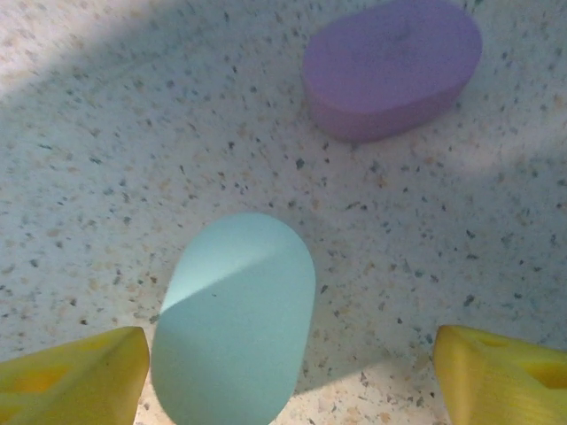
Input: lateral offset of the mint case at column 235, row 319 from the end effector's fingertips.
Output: left: 0.014 m
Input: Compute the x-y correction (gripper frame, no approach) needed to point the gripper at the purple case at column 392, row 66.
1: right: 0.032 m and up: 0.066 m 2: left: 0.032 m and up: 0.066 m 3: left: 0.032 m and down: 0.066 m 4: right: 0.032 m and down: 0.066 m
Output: 1
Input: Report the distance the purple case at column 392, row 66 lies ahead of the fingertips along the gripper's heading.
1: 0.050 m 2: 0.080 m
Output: 1
